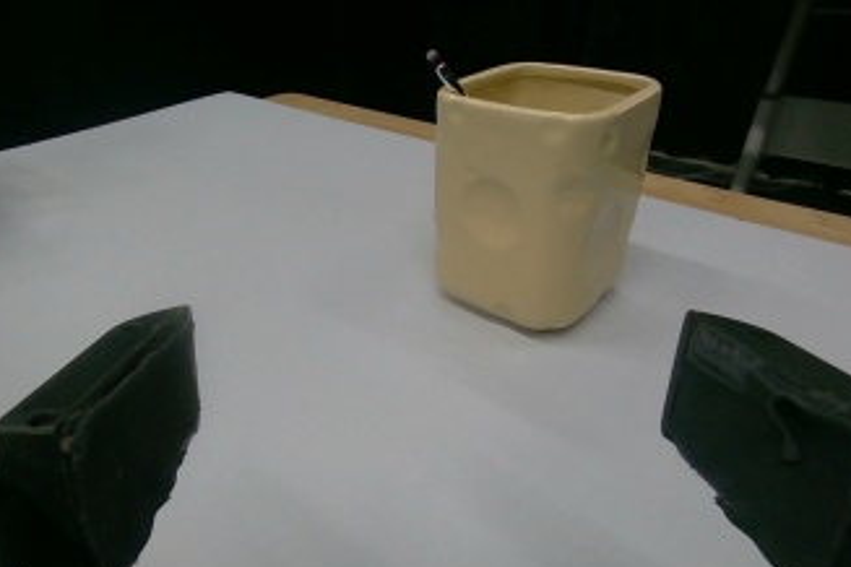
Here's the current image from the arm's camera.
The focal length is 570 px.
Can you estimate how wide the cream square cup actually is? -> The real-world width of the cream square cup is close to 99 mm.
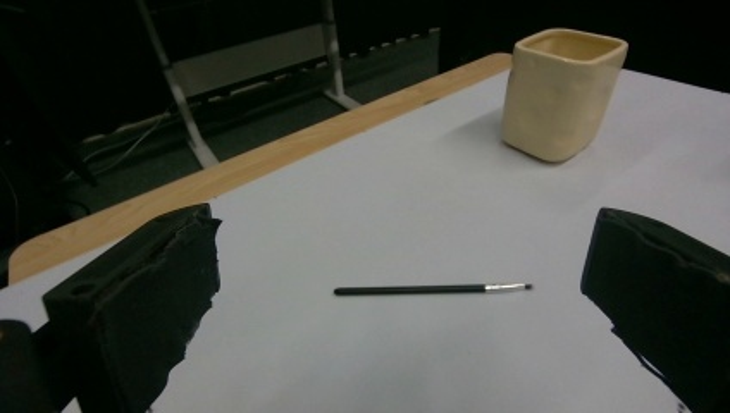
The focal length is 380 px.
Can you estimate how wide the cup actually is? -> The real-world width of the cup is close to 98 mm.
